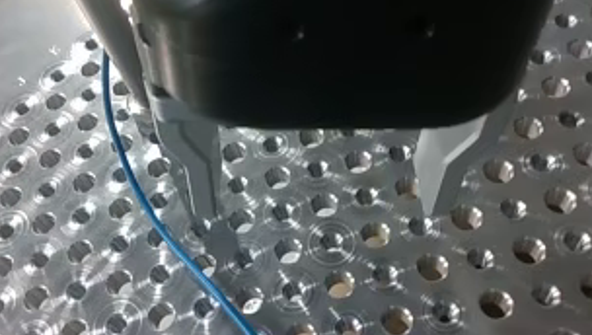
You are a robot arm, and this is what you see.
Work out how far pixel <137, 205> is from the camera's viewpoint. Give it in mm. Answer in JSON.
Answer:
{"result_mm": 206}
Distance of pixel <339, 295> relative to pixel <0, 283>? Give it in mm. Answer in JSON.
Answer:
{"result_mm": 115}
How much distance separates the camera from pixel <0, 283>? Give it in mm. Answer in JSON.
Answer:
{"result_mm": 198}
What's the z-distance of pixel <156, 211> from the camera? Give it in mm. Answer in JSON.
Answer:
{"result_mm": 204}
What's the range from the camera to pixel <256, 236>? Give it in mm. Answer in JSON.
Answer:
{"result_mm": 193}
